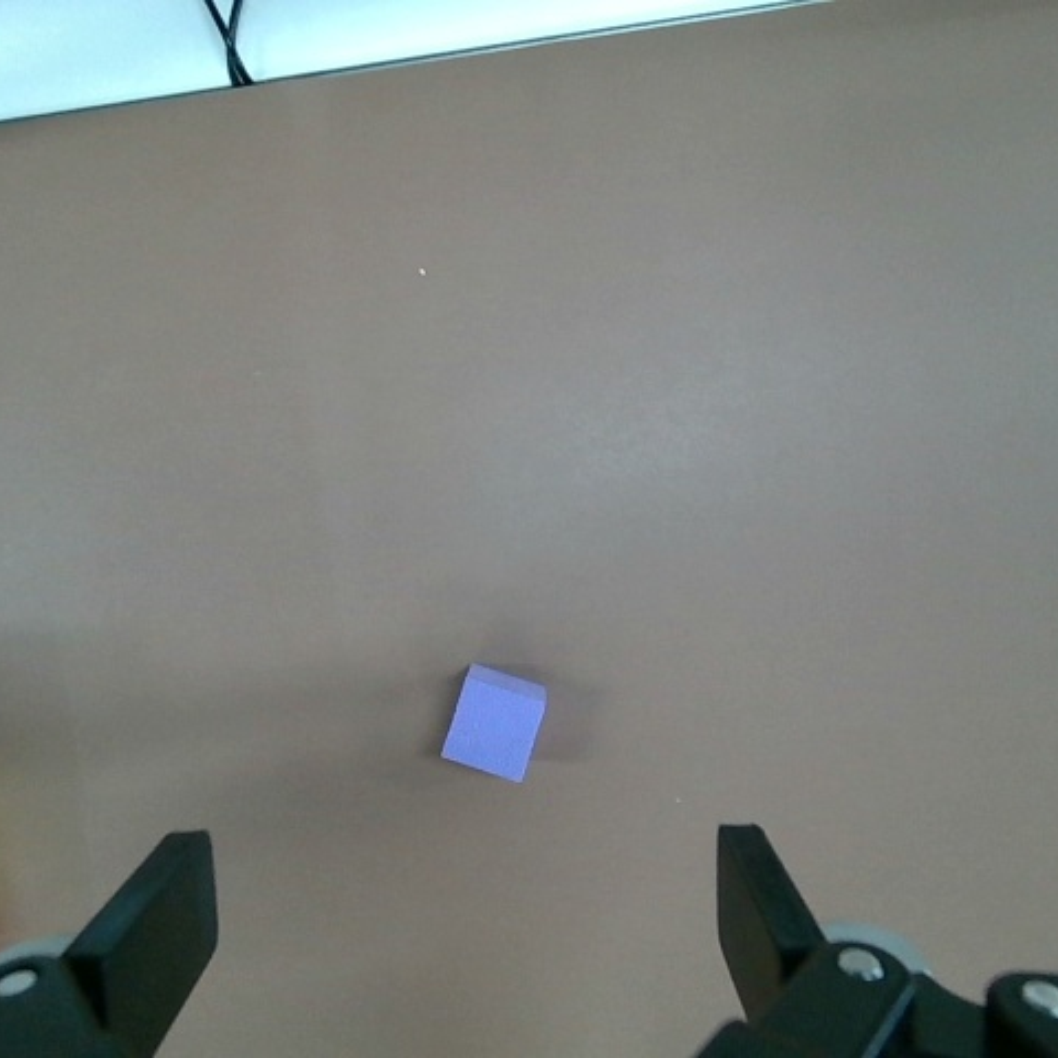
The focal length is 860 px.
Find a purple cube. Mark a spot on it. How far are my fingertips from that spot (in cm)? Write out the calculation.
Where the fingertips would meet: at (467, 842), depth ≈ 16.4 cm
Purple cube: at (494, 721), depth ≈ 59.9 cm
Forward = object depth − fingertip depth = 59.9 − 16.4 = 43.5 cm
Right of the fingertips ≈ -0.9 cm
Down from the fingertips ≈ 7.3 cm
Total distance = √(forward² + right² + down²) = √(43.5² + (-0.9)² + 7.3²) = 44.1 cm
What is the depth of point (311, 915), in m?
0.660
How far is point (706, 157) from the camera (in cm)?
64.6
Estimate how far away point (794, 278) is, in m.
0.646
